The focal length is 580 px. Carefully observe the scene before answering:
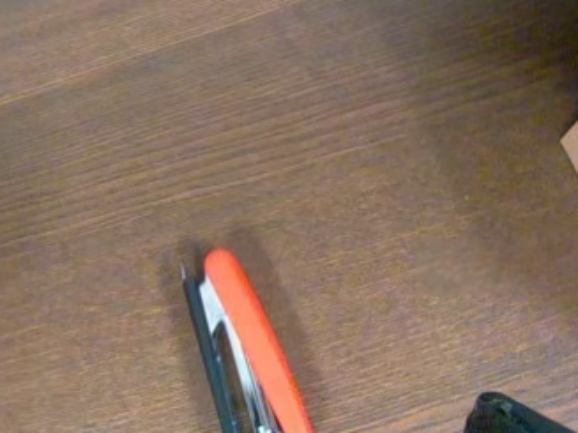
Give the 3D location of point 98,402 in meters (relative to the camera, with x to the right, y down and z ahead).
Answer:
(-0.101, 0.099, 0.292)

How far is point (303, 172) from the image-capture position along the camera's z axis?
1.061 feet

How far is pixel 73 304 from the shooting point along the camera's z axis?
1.013ft

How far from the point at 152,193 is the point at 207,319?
85 millimetres

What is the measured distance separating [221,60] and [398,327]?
0.184 meters

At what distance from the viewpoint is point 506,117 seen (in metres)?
0.325

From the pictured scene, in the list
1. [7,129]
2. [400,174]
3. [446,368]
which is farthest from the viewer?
[7,129]

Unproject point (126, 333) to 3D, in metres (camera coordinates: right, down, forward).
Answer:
(-0.089, 0.064, 0.303)

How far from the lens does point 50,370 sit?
299mm

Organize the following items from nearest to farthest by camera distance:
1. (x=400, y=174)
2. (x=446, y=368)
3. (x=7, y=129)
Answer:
(x=446, y=368), (x=400, y=174), (x=7, y=129)

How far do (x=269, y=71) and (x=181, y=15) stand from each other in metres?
0.073

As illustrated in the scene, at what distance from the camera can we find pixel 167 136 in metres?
0.336

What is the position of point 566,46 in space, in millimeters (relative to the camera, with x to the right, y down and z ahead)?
(146, -91, 335)

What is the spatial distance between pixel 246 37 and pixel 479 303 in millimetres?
199

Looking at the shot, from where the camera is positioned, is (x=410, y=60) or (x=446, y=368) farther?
(x=410, y=60)

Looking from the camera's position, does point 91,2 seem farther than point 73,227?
Yes

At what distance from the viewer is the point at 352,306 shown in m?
0.300

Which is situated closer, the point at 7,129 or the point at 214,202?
the point at 214,202

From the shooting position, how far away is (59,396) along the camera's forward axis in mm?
295

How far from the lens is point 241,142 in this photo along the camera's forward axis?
331 mm

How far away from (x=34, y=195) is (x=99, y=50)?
4.10 inches

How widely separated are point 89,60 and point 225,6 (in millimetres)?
94

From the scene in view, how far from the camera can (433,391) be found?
0.286 meters
